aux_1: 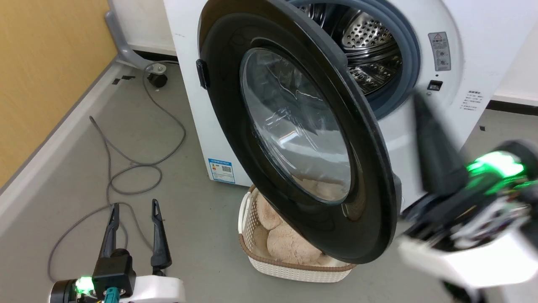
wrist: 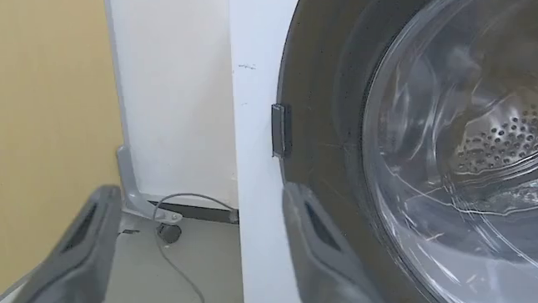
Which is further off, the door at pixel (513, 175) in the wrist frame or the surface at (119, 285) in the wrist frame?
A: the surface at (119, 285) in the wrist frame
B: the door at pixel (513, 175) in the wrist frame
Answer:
A
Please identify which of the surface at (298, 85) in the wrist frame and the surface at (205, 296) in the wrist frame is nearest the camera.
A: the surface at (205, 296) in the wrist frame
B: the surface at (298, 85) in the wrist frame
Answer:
B
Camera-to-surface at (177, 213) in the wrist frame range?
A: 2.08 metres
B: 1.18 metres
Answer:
B
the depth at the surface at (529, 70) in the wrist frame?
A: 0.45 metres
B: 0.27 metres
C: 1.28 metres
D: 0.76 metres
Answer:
A
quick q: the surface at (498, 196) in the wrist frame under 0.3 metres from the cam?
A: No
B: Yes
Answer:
A
